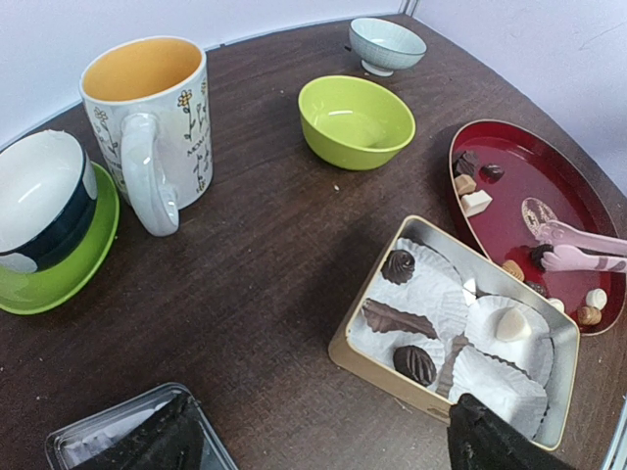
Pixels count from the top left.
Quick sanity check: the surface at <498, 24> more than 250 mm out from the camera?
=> Yes
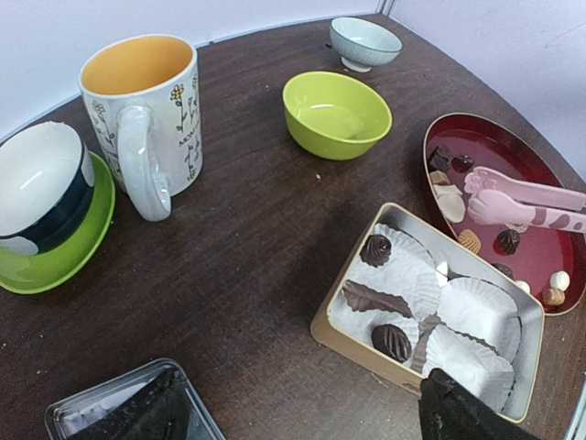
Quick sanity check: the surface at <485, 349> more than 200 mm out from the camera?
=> Yes
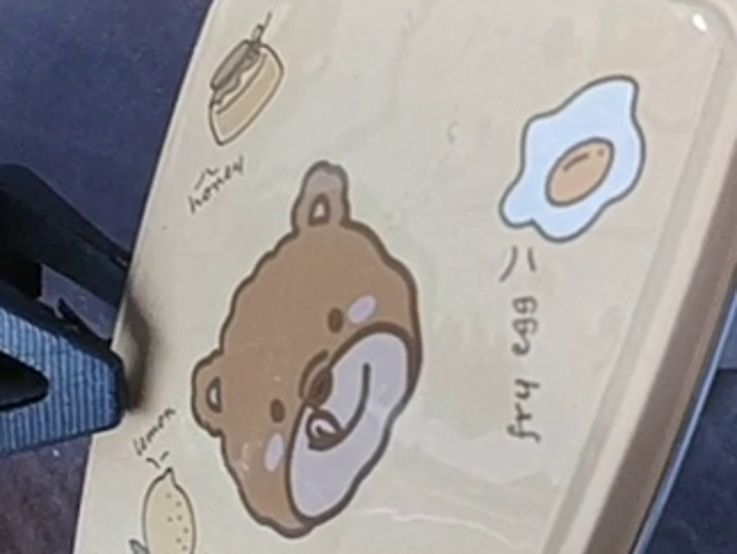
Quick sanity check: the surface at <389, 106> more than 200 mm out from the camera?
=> No
